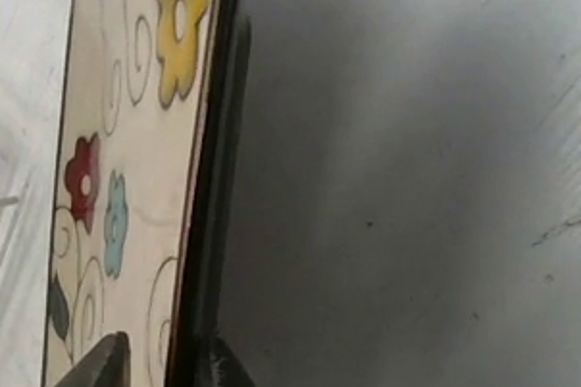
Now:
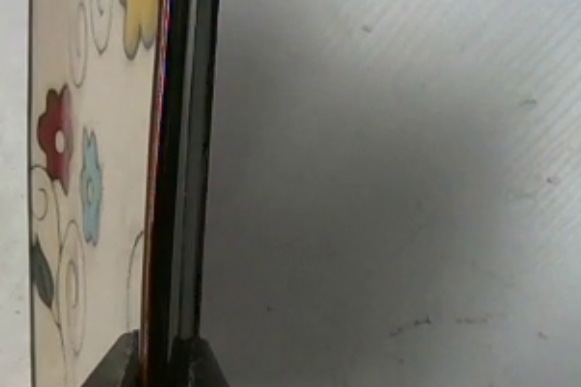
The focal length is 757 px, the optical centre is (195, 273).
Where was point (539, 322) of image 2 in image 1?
out of view
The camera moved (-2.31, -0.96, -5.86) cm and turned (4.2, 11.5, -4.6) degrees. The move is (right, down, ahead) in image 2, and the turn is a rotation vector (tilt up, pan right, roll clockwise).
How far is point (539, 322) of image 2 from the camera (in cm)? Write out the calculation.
Same point in image 1: out of view, so can't triangulate
Depth by eye ≈ 25.9 cm
